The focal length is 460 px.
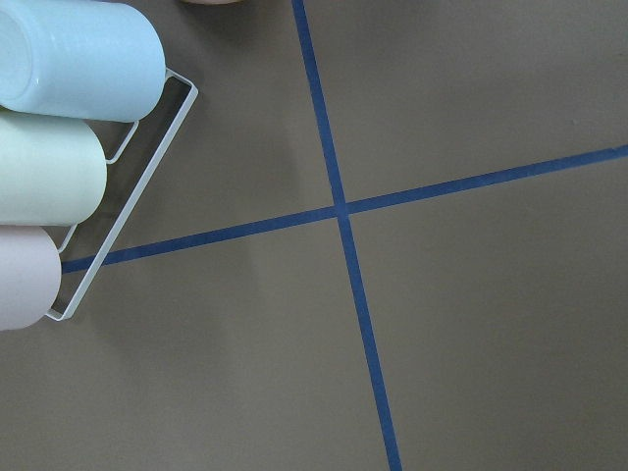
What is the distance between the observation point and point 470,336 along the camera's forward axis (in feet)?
1.262

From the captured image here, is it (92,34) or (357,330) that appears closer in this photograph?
(92,34)

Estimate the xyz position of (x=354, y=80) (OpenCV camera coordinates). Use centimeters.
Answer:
(3.5, -13.5, 39.3)

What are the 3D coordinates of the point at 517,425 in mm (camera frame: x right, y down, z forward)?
(170, 157, 382)

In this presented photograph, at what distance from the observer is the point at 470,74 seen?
390mm

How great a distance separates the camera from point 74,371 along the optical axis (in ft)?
1.295

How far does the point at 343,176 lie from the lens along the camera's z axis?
0.391m

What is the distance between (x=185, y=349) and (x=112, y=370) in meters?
0.067

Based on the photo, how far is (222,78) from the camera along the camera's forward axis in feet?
1.299

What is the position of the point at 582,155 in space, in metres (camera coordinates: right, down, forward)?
(0.227, -0.070, 0.385)

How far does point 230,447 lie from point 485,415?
0.714ft

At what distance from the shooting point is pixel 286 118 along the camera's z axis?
0.394 metres

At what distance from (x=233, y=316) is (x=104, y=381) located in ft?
0.410

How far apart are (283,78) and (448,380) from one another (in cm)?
29.3

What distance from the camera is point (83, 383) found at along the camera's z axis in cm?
39.4

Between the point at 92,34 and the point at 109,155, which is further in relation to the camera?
the point at 109,155

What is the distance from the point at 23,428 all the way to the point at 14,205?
24.3cm

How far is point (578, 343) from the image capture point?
0.382 m

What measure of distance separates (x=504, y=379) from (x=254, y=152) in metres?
0.286

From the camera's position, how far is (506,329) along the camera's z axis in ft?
1.260
